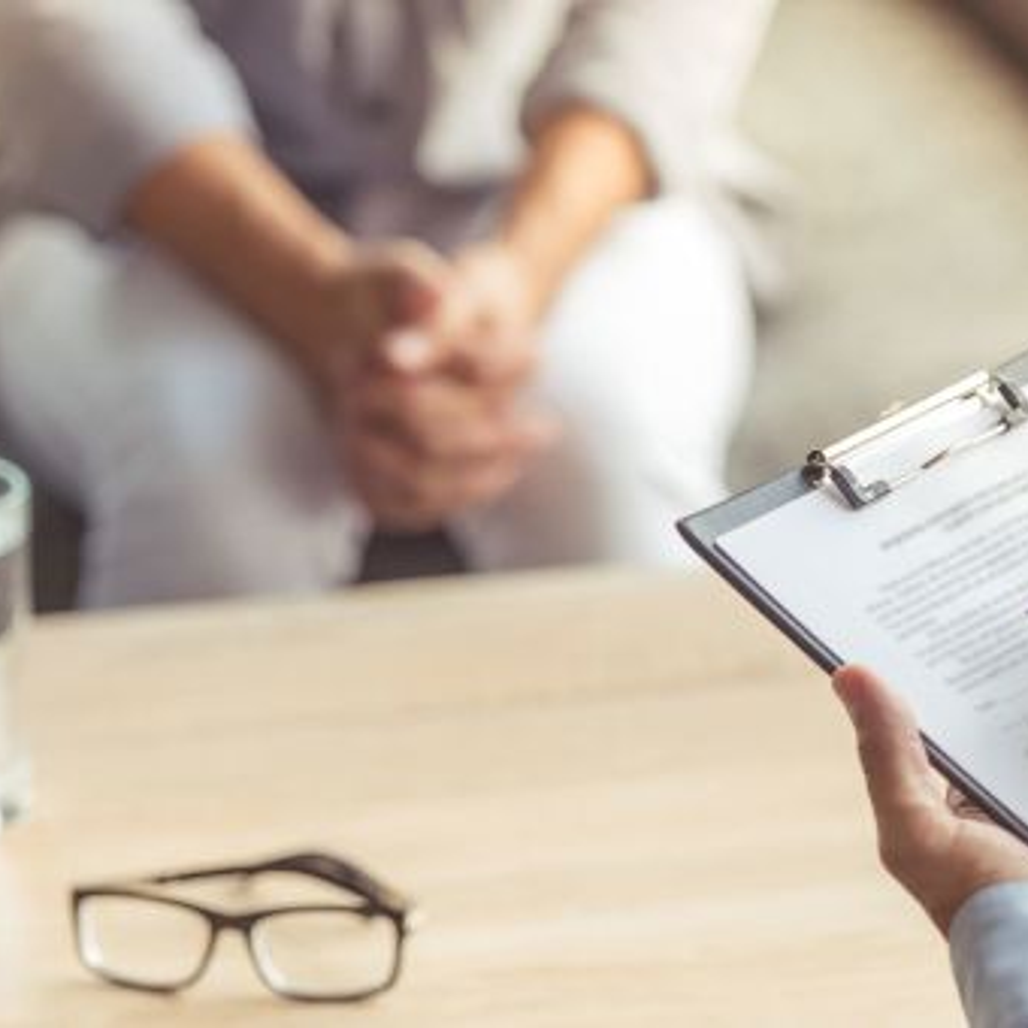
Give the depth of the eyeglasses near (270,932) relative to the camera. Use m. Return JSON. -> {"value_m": 1.795}
